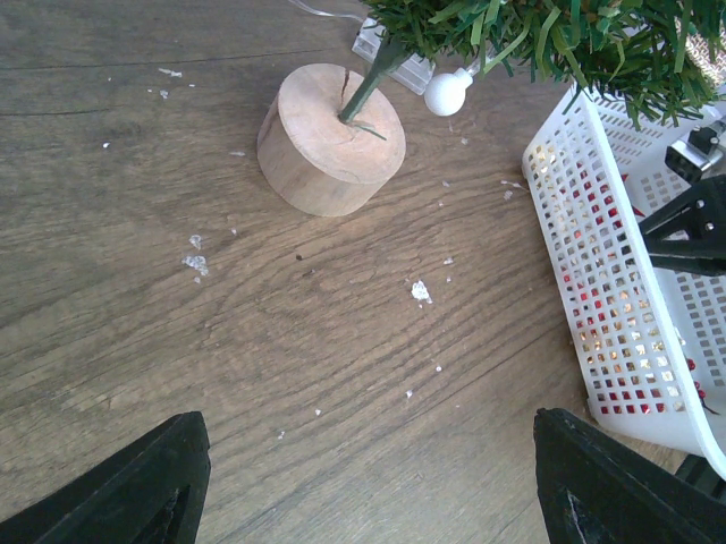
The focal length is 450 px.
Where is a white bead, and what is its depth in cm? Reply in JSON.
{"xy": [445, 95], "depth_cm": 16.7}
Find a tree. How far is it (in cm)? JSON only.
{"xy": [621, 48], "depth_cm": 17.1}
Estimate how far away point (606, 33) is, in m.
0.170
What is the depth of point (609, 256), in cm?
33.9
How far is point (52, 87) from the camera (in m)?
0.259
